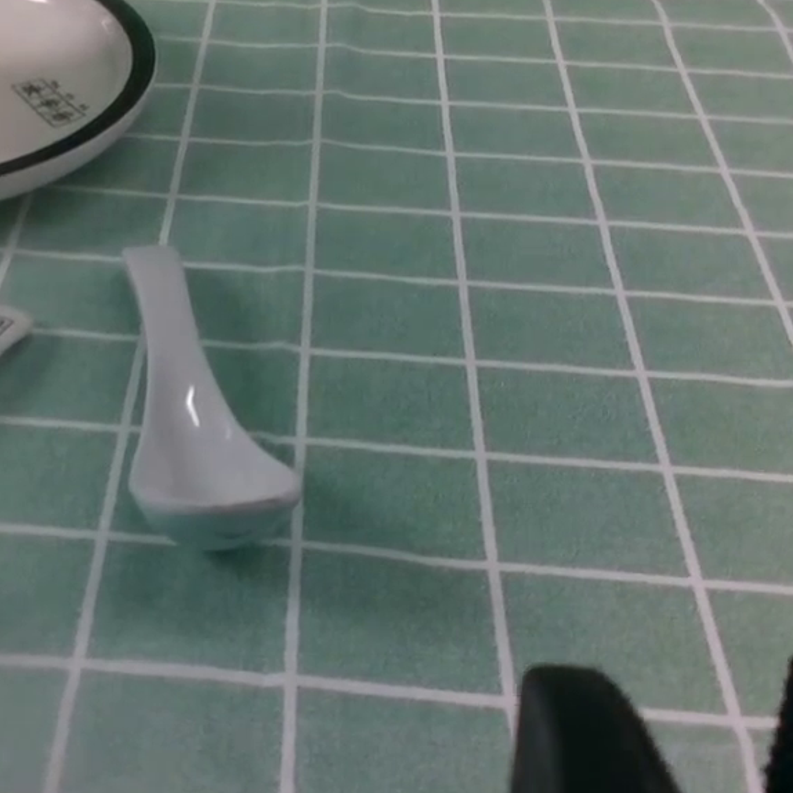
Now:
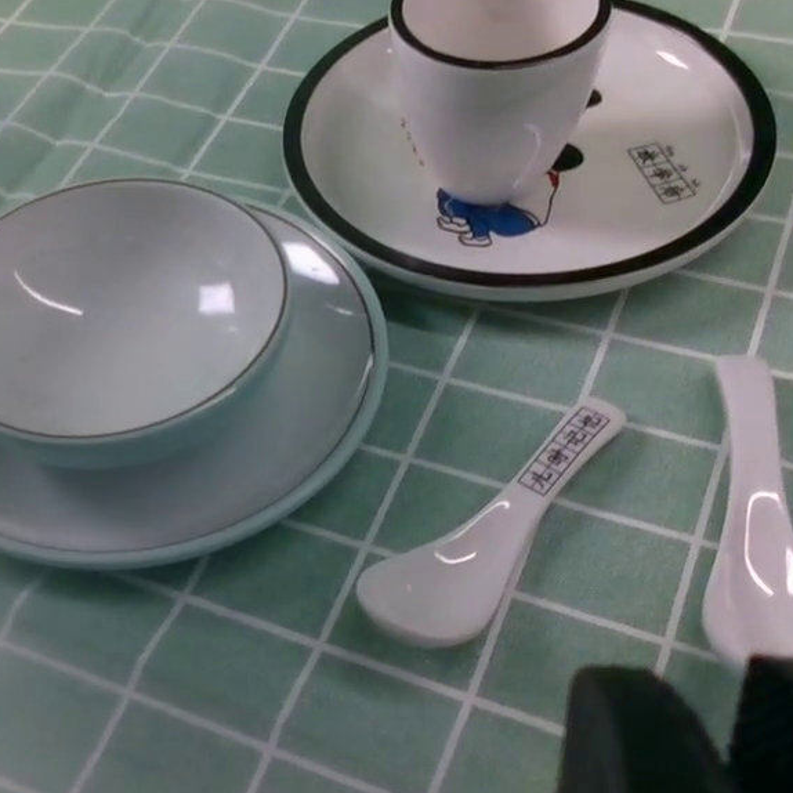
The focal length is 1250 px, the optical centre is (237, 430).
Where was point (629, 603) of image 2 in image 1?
[55, 503]
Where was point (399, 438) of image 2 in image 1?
out of view
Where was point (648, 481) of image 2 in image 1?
[65, 381]
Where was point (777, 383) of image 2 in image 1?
[189, 273]
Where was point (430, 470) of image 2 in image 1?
out of view
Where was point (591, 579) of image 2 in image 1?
[10, 488]
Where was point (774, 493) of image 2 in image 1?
[198, 368]
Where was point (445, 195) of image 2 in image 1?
out of view
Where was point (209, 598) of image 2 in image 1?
out of view
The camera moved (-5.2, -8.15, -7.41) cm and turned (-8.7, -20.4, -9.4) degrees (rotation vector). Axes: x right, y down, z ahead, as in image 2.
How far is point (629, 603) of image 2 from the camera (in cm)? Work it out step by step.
In image 1: (55, 503)
Lens distortion: small
Without the rotation = (55, 503) rotated by (8.7, 20.4, 9.4) degrees = (511, 317)
Shift in y = 317 - 603 = -286 px
Pixels from centre = 317 - 430 = -113 px
Depth = (focal length × move down - pixels from centre × move ahead) / shift = (1250 × (-8.15) - (-113) × (-7.41)) / (-286) = (-10187.5 - 837.33) / (-286) = -11024.83 / (-286) = 38.5 cm
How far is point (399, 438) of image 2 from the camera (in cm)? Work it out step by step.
In image 1: out of view, so can't triangulate
Depth by eye ≈ 43.9 cm
